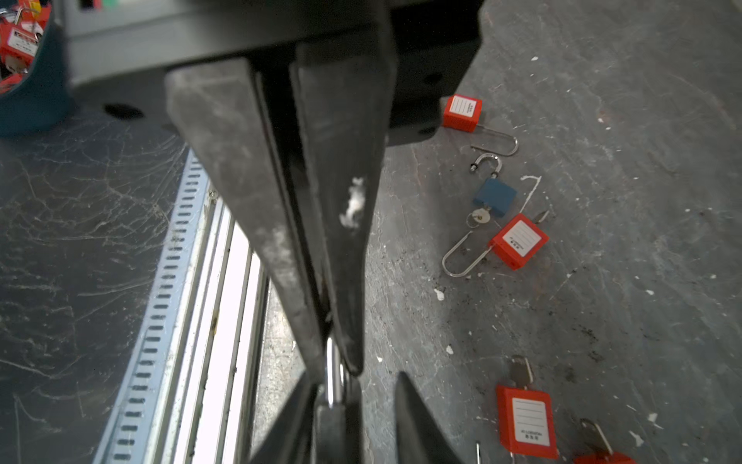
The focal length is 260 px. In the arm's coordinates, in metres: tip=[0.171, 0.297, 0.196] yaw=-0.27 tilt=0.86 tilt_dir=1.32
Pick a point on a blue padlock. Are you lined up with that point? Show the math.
Blue padlock: at (495, 196)
Spot straight below the gripper: (351, 381)
Offset right in the picture ≈ 0.166 m
Offset up in the picture ≈ 0.163 m
Picture right, in the arm's axes = (cos(yaw), sin(yaw)) = (cos(-0.27), sin(-0.27)) = (0.964, -0.267)
Picture up, in the arm's axes = (-sin(yaw), cos(yaw)) = (0.267, 0.964)
Move = offset right × picture right + offset up × picture up = 0.166 × (0.964, -0.267) + 0.163 × (0.267, 0.964) = (0.204, 0.113) m
Goal = tip + move = (0.171, 0.297) + (0.204, 0.113) = (0.375, 0.410) m
Distance to move = √(0.204² + 0.113²) = 0.233 m
Lined up (within 0.02 m)? 0.233 ≥ 0.02, so no
